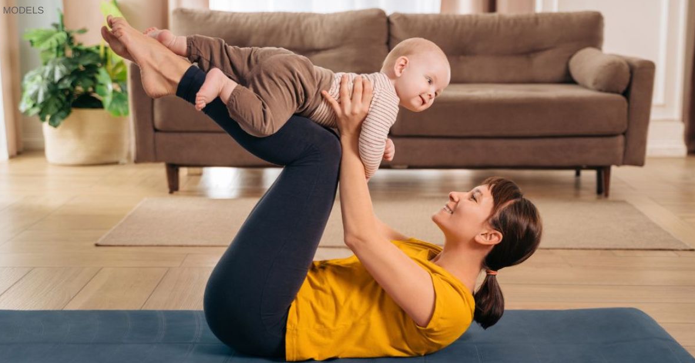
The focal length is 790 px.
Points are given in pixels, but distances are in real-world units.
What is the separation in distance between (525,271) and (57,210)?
6.74ft

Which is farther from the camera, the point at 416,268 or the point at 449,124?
the point at 449,124

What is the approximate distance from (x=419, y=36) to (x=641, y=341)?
108 inches

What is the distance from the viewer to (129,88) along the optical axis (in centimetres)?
373

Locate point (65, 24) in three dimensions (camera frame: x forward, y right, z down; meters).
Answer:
(4.93, -1.76, -0.98)

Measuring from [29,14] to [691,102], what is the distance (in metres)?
4.30

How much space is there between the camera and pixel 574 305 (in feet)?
7.56

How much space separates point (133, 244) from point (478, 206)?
1.73m

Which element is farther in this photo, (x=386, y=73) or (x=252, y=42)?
(x=252, y=42)

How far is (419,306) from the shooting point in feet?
4.92

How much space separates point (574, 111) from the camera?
12.0 ft

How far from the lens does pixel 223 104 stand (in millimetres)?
1519

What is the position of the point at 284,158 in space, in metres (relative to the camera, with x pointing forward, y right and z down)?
(1.56, -0.12, -0.05)

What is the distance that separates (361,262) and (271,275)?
0.18m

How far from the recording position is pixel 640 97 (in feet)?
12.0

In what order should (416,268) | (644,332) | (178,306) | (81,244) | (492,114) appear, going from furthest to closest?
(492,114), (81,244), (178,306), (644,332), (416,268)

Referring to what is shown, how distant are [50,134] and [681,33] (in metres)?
3.94

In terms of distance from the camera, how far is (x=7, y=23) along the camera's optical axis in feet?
15.8

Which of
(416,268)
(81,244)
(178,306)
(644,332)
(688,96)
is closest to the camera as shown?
(416,268)

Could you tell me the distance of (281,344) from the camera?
163 cm

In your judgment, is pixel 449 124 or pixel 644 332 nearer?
pixel 644 332

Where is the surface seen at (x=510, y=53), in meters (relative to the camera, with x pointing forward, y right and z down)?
(4.35, 0.90, -0.71)

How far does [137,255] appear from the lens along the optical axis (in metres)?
2.80
